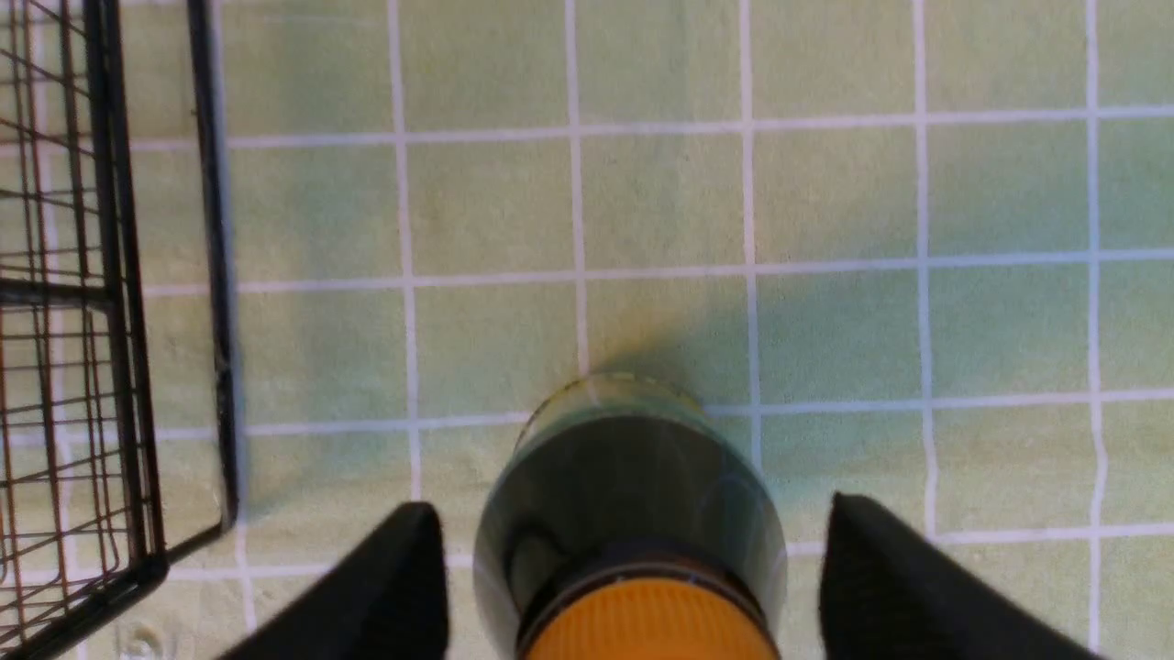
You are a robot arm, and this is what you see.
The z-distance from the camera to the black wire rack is 239 mm.
